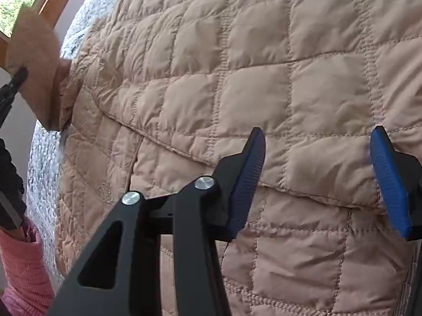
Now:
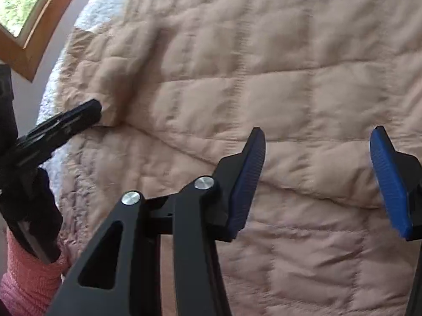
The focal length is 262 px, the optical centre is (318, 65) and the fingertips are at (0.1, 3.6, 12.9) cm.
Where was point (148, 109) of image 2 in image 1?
[135, 107]
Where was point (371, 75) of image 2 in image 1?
[351, 66]
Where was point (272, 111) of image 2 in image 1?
[251, 106]
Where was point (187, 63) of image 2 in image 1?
[171, 60]
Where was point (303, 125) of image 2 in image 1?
[281, 120]
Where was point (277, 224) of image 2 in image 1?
[257, 222]
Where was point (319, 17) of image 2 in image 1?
[299, 8]
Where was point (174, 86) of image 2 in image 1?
[160, 84]
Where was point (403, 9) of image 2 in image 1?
out of view
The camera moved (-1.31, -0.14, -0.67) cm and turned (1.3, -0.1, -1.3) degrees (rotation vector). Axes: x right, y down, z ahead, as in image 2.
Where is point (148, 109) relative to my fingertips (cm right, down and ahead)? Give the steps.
Same point in image 1: (135, 107)
Lens distortion: too large to triangulate
Estimated depth ≈ 21.5 cm
Right of the camera ≈ -16.6 cm
Down from the camera ≈ 4.3 cm
From the fingertips = (right, down, depth) − fingertips = (-16.6, 4.3, 21.5) − (0.1, 3.6, 12.9) = (-16.7, 0.7, 8.6) cm
If I closed now, would that point be between the fingertips? no
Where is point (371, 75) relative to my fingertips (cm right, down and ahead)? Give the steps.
Same point in image 1: (351, 66)
Lens distortion: small
Without the rotation = (351, 66) rotated by (-1.3, 0.1, 1.3) degrees = (351, 73)
Parallax in x = 351 − 371 = -20 px
Pixels from centre = 351 − 318 = 33 px
Depth = (focal length × move right − pixels from centre × move ahead) ÷ parallax = (262 × (-1.31) − 33 × (-0.67)) ÷ (-20) = (-343.22 − (-22.11)) ÷ (-20) = -321.11 ÷ (-20) = 16.1 cm
Right of the camera = (x − centre x) × depth ÷ focal length = (371 − 318) × 16.1 ÷ 262 = 3.3 cm
Down from the camera = (y − centre y) × depth ÷ focal length = (75 − 65) × 16.1 ÷ 262 = 0.6 cm
From the fingertips = (right, down, depth) − fingertips = (3.3, 0.6, 16.1) − (0.1, 3.6, 12.9) = (3.2, -3.0, 3.2) cm
If I closed now, would that point be between the fingertips? no
